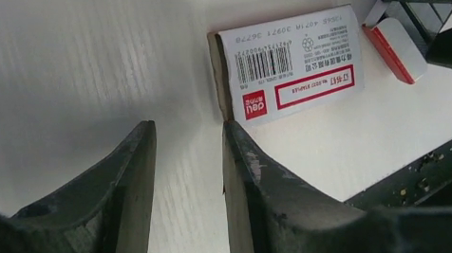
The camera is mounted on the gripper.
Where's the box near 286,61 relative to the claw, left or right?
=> right
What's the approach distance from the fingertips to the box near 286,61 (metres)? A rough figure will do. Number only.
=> 0.03
